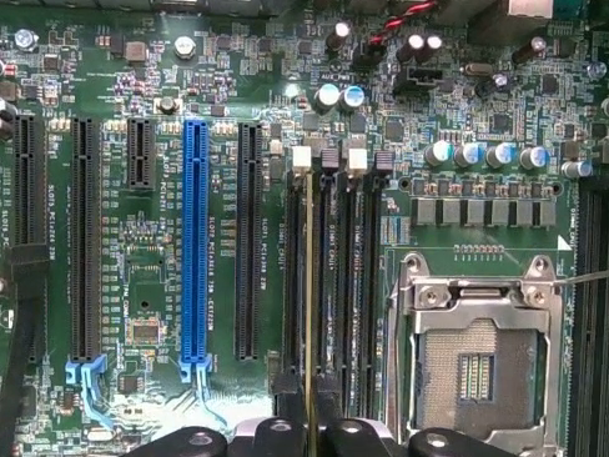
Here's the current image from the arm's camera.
How long would a straight line from the spot at (x=115, y=393) to the spot at (x=371, y=350) be (mm)? Return JSON.
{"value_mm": 104}
What's the camera's distance to the spot at (x=115, y=393) (mm)? Return JSON.
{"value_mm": 188}
Depth of the spot at (x=171, y=139) from the viewer (mm)? Return JSON.
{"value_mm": 190}
How far away from the viewer does the spot at (x=371, y=350) sit (mm)? Return JSON.
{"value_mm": 203}
How much distance lies between the spot at (x=522, y=407) and the spot at (x=147, y=393), point to point (mm)? Return JSON.
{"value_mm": 158}
What's the camera's distance to the spot at (x=522, y=407) (mm)? Return JSON.
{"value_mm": 213}
